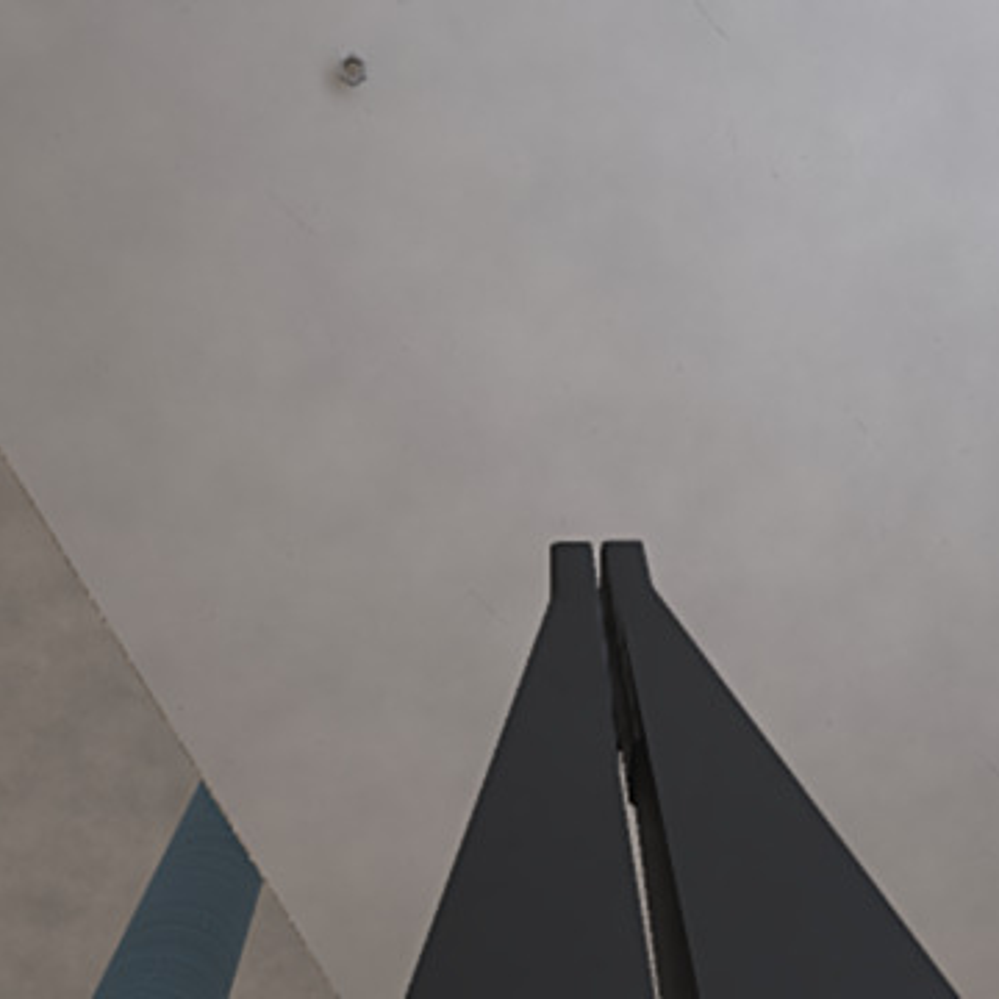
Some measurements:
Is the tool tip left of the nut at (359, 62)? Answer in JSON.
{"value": false}
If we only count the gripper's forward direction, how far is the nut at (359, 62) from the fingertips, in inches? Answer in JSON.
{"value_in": 11}
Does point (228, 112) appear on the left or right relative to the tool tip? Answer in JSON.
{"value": "left"}
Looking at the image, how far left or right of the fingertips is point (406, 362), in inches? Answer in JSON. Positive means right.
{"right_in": -2}
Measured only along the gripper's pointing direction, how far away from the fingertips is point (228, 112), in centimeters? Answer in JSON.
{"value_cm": 28}
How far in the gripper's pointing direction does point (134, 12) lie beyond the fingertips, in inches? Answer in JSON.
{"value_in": 11}
